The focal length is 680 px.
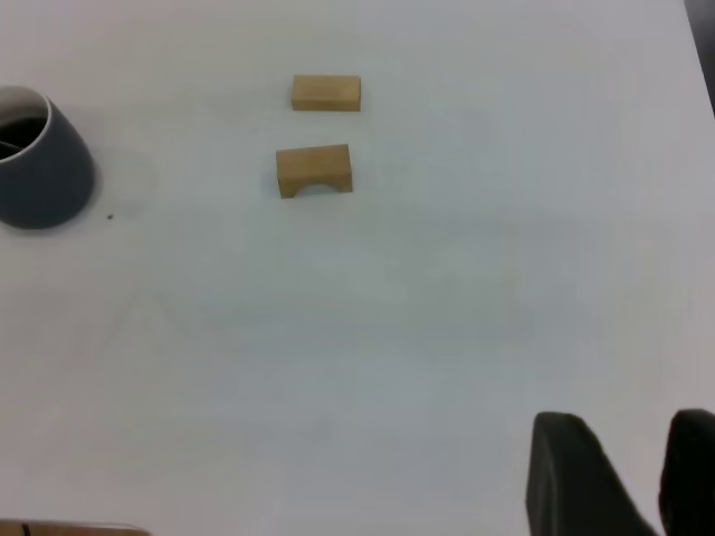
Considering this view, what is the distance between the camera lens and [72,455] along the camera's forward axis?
47.5 cm

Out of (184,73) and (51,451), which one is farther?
(184,73)

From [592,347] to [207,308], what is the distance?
0.964 ft

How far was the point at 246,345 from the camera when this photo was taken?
20.19 inches

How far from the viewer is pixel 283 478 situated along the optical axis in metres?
0.467

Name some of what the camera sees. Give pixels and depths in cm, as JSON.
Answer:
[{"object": "cup", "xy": [45, 168], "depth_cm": 52.0}]

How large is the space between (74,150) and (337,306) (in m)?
0.245

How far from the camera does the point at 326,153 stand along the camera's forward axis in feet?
1.860

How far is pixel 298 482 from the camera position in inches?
18.32

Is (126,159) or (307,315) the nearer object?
(307,315)

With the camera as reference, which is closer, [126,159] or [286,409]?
[286,409]

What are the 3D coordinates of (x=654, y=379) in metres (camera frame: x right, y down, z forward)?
(0.220, 0.077, 0.500)

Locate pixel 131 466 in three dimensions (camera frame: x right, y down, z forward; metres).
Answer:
(-0.152, 0.132, 0.471)

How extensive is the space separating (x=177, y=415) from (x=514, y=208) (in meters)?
0.316

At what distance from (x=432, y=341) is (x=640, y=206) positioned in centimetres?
21.7

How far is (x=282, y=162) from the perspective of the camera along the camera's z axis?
1.849 ft

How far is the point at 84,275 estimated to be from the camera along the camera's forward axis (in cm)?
54.1

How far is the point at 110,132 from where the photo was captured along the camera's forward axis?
60.8 centimetres
